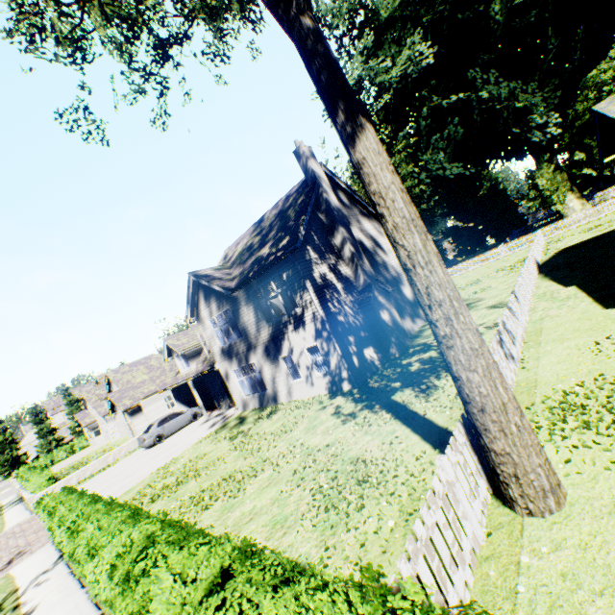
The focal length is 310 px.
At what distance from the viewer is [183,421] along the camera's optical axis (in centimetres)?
2411

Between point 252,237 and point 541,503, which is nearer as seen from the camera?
point 541,503

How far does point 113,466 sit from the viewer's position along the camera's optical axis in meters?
22.6

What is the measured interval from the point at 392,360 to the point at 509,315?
6269 millimetres

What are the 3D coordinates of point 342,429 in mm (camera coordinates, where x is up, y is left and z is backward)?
(-4055, -1170, -10258)

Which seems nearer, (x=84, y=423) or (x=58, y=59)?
(x=58, y=59)

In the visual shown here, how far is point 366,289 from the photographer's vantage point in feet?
52.5

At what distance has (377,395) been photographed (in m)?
11.7

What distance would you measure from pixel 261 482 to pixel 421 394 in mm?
5681

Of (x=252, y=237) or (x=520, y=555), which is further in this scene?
(x=252, y=237)

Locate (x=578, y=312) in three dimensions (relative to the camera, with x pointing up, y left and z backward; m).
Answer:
(-0.18, -9.20, -10.42)

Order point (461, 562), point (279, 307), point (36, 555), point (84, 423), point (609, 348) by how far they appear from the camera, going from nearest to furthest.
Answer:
1. point (461, 562)
2. point (609, 348)
3. point (36, 555)
4. point (279, 307)
5. point (84, 423)

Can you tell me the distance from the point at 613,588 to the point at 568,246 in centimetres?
2654

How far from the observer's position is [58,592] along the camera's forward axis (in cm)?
838

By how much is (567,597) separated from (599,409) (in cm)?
378

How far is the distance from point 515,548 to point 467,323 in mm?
3013

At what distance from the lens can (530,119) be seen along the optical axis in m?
27.7

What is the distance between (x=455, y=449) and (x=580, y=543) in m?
1.61

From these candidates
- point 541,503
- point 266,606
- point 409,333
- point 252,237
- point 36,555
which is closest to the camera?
point 266,606

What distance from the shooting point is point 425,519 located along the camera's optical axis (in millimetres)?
3631

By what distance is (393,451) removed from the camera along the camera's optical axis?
760cm

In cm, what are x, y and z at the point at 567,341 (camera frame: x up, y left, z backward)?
(-98, -748, -885)

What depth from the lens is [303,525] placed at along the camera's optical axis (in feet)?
21.2
